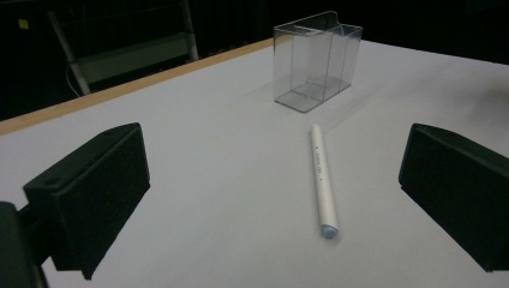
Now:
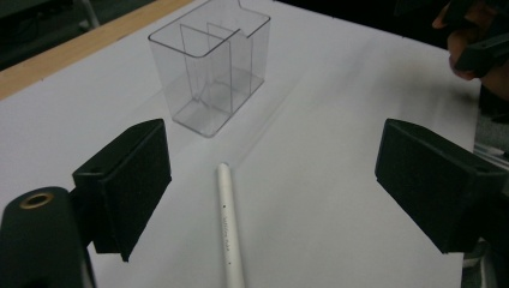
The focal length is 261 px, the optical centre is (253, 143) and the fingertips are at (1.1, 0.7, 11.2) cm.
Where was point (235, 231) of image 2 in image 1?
[326, 163]
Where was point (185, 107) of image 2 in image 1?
[285, 94]
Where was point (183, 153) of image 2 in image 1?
[281, 120]
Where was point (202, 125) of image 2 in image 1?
[298, 105]
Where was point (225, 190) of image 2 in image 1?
[317, 138]
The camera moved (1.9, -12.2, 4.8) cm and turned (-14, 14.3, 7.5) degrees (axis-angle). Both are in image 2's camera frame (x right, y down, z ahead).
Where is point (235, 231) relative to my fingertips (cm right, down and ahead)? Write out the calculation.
In image 1: (326, 163)
Lens distortion: small
With the camera's turn undone = (326, 163) rotated by (14, -14.3, -7.5) degrees = (257, 94)
Parallax in y = 94 - 231 = -137 px
Pixels from centre = 94 - 143 = -49 px
Depth = (focal length × move down - pixels from centre × move ahead) / parallax = (261 × (-12.2) - (-49) × 4.8) / (-137) = (-3184.2 - (-235.2)) / (-137) = -2949 / (-137) = 21.5 cm
Right of the camera = (x - centre x) × depth / focal length = (235 - 253) × 21.5 / 261 = -1.5 cm
Down from the camera = (y - centre y) × depth / focal length = (231 - 143) × 21.5 / 261 = 7.2 cm
From the fingertips = (right, down, depth) - fingertips = (-1.5, 7.2, 21.5) - (1.1, 0.7, 11.2) = (-2.6, 6.5, 10.3) cm
Would closing now pinch that exact spot? no
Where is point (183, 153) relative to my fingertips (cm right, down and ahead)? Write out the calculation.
In image 1: (281, 120)
Lens distortion: small
With the camera's turn undone = (281, 120) rotated by (14, -14.3, -7.5) degrees = (207, 53)
Parallax in y = 53 - 153 = -100 px
Pixels from centre = 53 - 143 = -90 px
Depth = (focal length × move down - pixels from centre × move ahead) / parallax = (261 × (-12.2) - (-90) × 4.8) / (-100) = (-3184.2 - (-432)) / (-100) = -2752.2 / (-100) = 27.5 cm
Right of the camera = (x - centre x) × depth / focal length = (183 - 253) × 27.5 / 261 = -7.4 cm
Down from the camera = (y - centre y) × depth / focal length = (153 - 143) × 27.5 / 261 = 1.1 cm
From the fingertips = (right, down, depth) - fingertips = (-7.4, 1.1, 27.5) - (1.1, 0.7, 11.2) = (-8.5, 0.4, 16.3) cm
Would closing now pinch that exact spot? no
